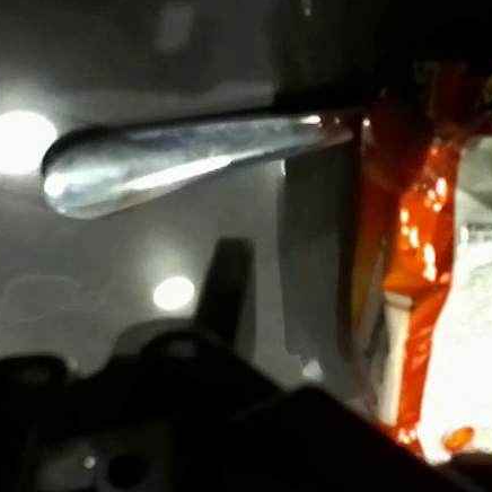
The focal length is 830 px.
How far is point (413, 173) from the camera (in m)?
0.157
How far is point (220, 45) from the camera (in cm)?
16.6
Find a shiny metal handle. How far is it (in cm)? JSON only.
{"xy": [191, 158], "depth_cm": 18.0}
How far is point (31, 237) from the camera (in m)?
0.182
